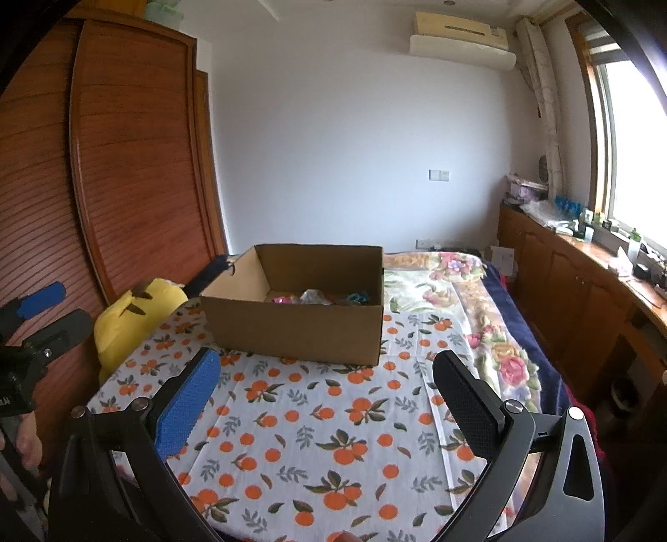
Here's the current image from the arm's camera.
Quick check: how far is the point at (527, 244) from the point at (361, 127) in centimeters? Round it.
Roughly 154 cm in a straight line.
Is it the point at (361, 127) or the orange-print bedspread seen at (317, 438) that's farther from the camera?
That would be the point at (361, 127).
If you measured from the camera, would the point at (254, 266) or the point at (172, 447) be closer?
The point at (172, 447), it seems.
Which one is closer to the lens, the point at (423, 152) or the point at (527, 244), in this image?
Looks like the point at (527, 244).
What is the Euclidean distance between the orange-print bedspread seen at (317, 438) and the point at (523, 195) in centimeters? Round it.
Around 210 cm, point to point.
